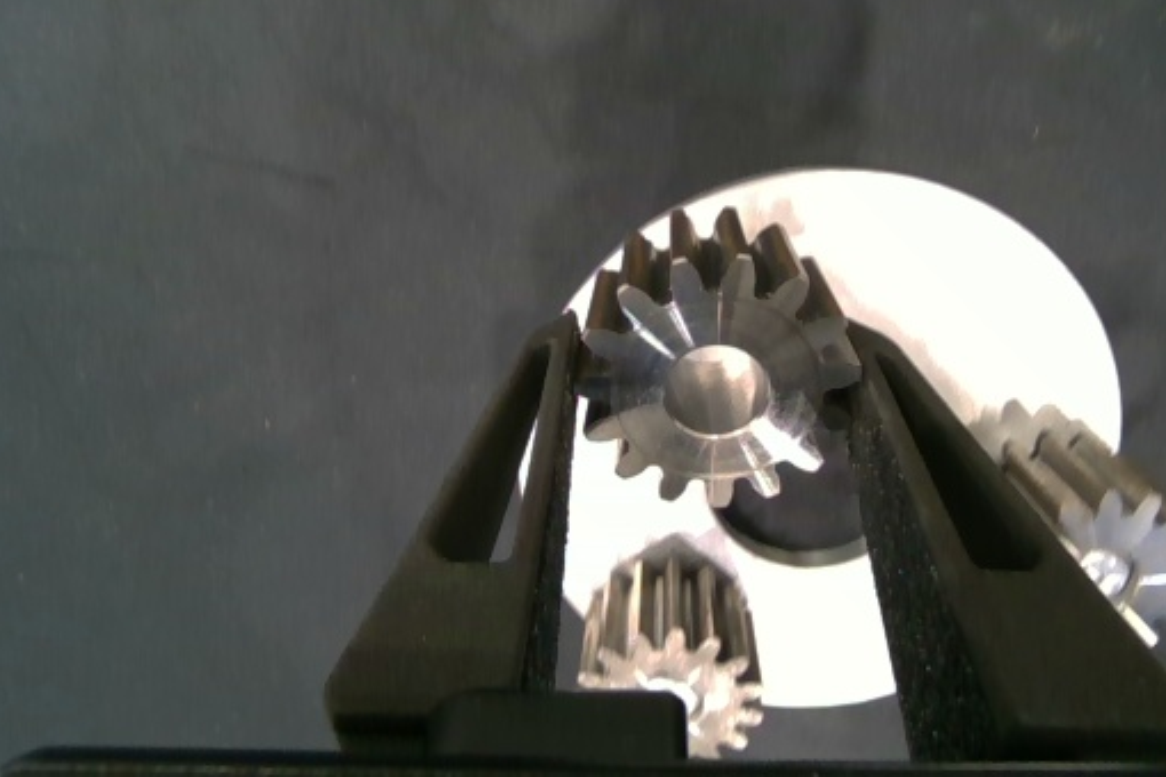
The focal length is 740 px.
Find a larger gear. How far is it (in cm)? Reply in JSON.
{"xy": [719, 327], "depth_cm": 10.5}
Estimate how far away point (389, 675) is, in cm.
6.7
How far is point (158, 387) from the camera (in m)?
0.17
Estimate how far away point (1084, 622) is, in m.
0.07
